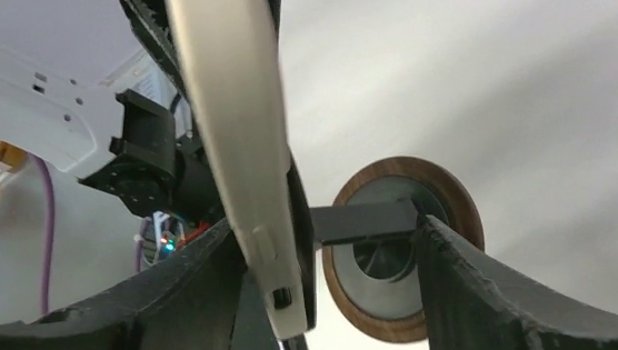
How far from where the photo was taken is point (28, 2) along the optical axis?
620mm

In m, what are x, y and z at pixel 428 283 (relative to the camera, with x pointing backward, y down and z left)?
(-0.124, 0.028, -0.031)

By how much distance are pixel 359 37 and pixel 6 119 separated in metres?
0.320

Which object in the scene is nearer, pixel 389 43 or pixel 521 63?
pixel 521 63

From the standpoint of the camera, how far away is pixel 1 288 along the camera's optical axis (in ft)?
2.238

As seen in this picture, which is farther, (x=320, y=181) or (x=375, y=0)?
(x=375, y=0)

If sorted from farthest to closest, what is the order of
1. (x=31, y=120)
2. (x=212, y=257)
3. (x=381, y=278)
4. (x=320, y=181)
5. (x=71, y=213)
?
(x=71, y=213)
(x=320, y=181)
(x=31, y=120)
(x=381, y=278)
(x=212, y=257)

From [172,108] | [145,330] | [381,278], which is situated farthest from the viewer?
[172,108]

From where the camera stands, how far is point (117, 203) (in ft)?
1.997

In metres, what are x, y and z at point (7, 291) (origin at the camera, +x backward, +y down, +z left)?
(-0.670, 0.158, 0.407)

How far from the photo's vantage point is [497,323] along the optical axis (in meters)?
0.073

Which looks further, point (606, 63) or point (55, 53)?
point (55, 53)

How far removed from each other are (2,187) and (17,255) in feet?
0.523

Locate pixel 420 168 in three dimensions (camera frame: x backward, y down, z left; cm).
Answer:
(-23.5, -0.3, -5.6)

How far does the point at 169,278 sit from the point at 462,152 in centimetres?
32.8

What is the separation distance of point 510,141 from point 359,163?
0.132 meters

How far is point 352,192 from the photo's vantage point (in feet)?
0.831

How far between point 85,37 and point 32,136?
0.379 meters

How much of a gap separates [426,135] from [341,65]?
0.133 meters

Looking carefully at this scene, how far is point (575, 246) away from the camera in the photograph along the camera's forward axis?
0.314 meters

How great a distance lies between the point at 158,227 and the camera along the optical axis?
21.02 inches

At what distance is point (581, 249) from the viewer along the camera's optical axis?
1.020ft

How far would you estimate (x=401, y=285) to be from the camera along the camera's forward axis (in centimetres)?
22.5
